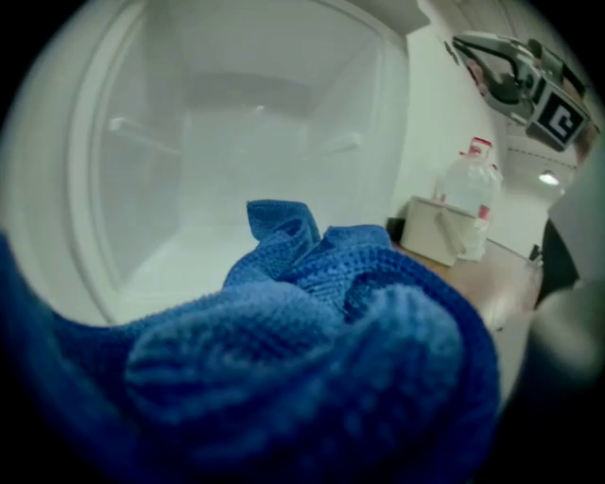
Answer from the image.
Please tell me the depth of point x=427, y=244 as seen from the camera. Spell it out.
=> four hundred fourteen millimetres
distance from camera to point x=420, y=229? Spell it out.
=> four hundred thirty-four millimetres
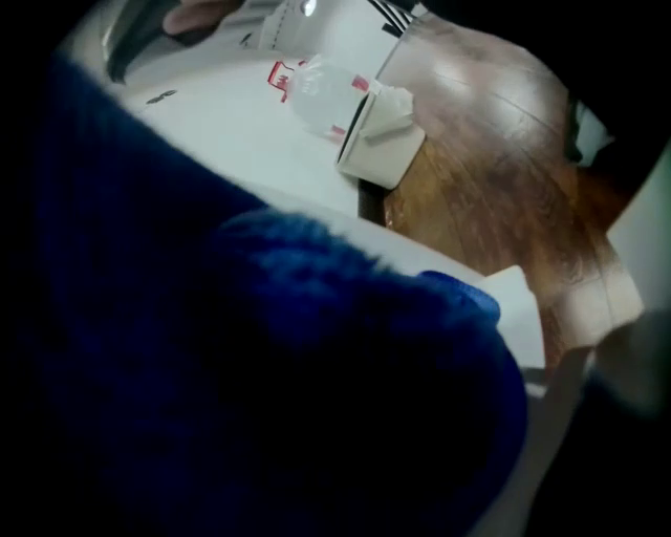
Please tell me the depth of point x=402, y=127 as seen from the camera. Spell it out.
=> three hundred thirty-eight millimetres
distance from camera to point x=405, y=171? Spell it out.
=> four hundred twenty-nine millimetres
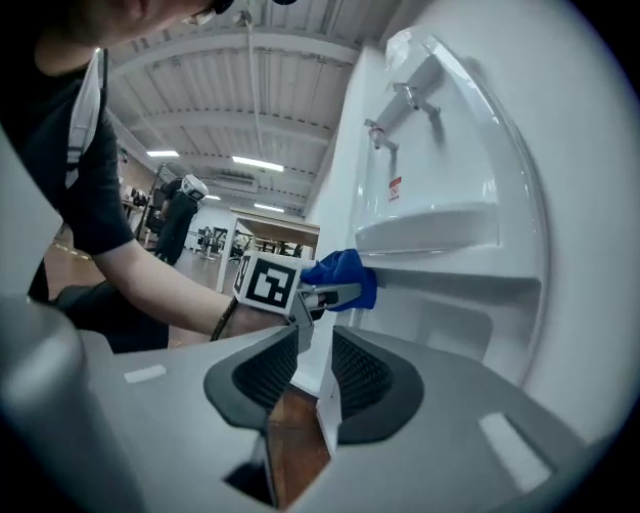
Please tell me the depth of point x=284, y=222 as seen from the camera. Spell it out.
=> one thousand three hundred thirty-one millimetres
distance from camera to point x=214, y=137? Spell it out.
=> two thousand six hundred thirteen millimetres
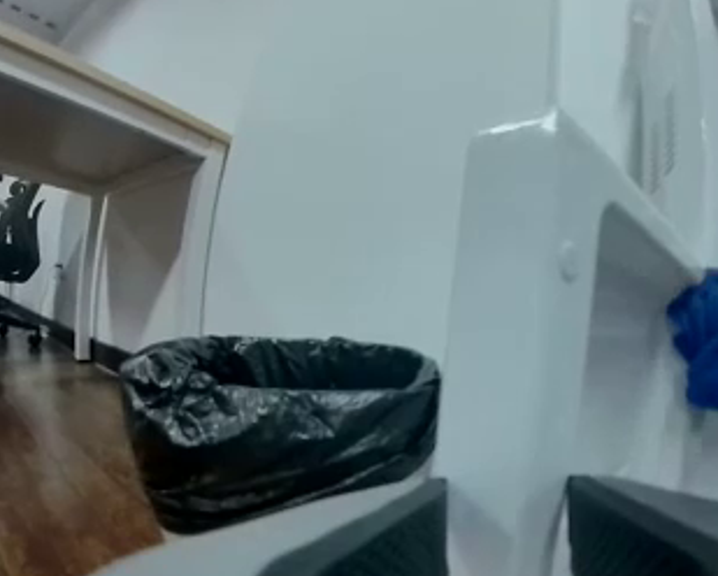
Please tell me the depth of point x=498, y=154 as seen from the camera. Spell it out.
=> ninety-five millimetres
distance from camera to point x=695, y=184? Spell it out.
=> two hundred twenty-seven millimetres
